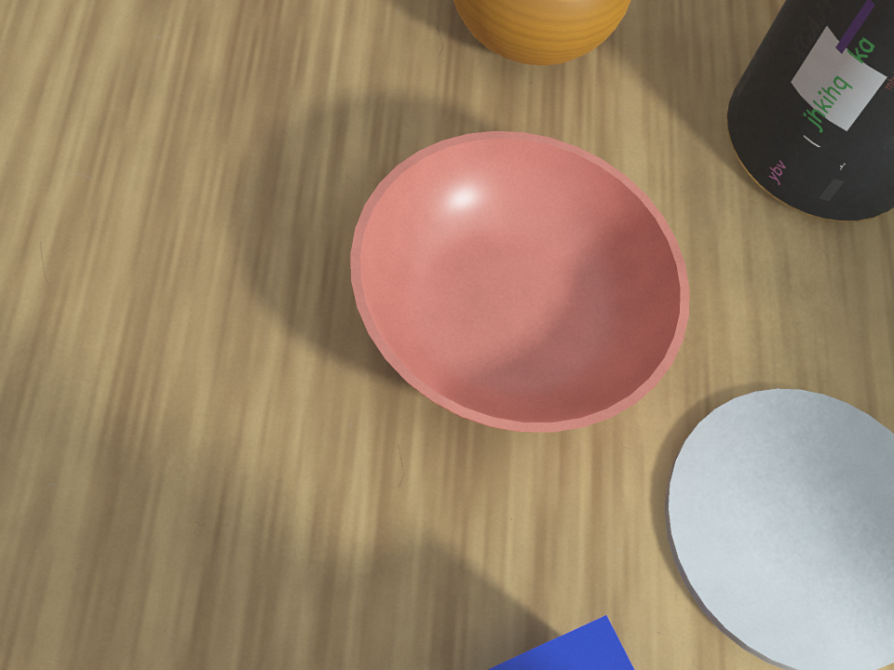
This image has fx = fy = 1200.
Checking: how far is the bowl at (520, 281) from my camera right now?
39.6 cm
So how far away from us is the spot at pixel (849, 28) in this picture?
36.1 cm
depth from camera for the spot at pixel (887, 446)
38.9 cm
